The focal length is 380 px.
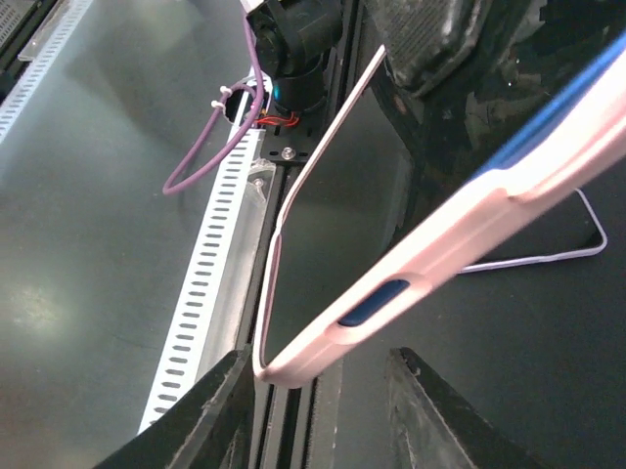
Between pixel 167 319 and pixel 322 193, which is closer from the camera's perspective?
pixel 322 193

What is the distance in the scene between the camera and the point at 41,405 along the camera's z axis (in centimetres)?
35.7

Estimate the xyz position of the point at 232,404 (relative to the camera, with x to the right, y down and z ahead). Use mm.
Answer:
(-13, 29, 66)

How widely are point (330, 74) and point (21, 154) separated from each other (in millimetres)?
435

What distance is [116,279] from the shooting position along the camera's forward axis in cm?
40.9

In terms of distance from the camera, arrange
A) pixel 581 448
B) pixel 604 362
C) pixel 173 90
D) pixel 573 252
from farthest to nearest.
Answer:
pixel 173 90
pixel 573 252
pixel 604 362
pixel 581 448

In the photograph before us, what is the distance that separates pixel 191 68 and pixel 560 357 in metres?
0.57

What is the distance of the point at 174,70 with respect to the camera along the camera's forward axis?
559mm

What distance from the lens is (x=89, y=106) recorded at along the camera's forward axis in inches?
21.56

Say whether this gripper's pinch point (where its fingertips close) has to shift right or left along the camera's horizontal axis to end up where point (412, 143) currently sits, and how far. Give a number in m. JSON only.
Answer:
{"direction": "right", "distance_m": 0.017}

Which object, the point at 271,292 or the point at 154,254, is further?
the point at 154,254

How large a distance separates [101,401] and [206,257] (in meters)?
0.17

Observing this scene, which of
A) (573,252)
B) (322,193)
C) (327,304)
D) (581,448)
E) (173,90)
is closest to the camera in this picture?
(327,304)

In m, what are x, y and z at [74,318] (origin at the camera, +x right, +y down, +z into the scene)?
(-0.244, 0.086, 0.394)

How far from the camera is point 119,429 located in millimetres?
338

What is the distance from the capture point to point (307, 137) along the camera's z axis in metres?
0.46

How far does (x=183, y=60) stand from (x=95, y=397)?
465 mm

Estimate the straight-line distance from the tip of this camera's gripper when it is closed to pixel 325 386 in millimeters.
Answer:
258

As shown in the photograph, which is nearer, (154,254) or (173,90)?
(154,254)

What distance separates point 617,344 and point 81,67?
763mm

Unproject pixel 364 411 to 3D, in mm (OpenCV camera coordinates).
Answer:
(46, 148, 320)

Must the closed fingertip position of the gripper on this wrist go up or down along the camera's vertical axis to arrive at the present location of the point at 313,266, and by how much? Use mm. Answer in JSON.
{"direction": "up", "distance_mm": 26}

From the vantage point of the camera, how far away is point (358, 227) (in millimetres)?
80

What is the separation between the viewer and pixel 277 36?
1.194 feet

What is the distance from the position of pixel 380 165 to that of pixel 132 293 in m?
0.38

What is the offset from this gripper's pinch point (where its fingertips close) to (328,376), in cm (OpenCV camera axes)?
(1.4, 9.1, 24.2)

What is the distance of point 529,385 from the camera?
0.31 m
